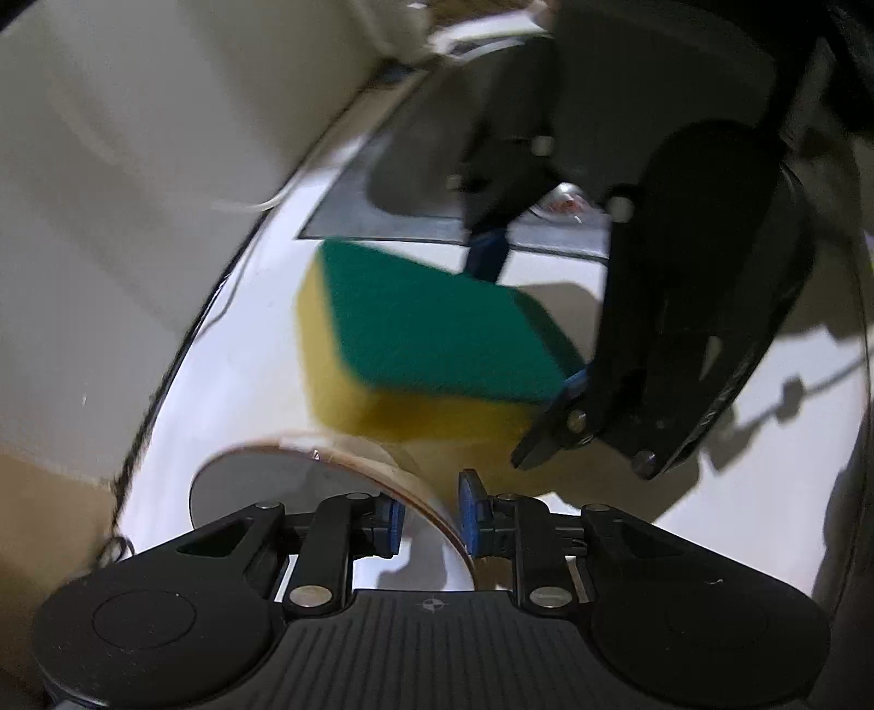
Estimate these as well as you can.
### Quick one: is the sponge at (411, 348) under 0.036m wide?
nope

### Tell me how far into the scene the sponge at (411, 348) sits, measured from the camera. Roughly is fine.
Roughly 5in.

